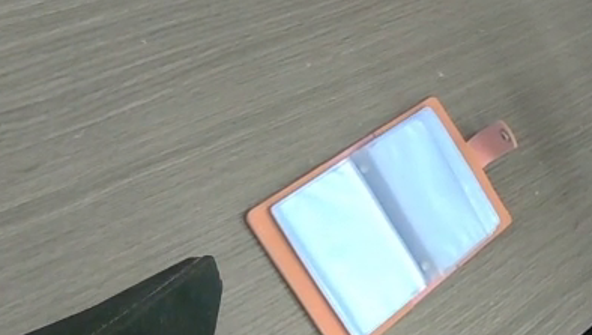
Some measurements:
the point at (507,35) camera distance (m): 0.480
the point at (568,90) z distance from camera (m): 0.490
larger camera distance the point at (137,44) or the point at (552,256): point at (552,256)
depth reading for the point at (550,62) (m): 0.490
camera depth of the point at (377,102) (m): 0.427
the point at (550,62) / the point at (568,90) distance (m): 0.027
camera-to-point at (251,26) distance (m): 0.409
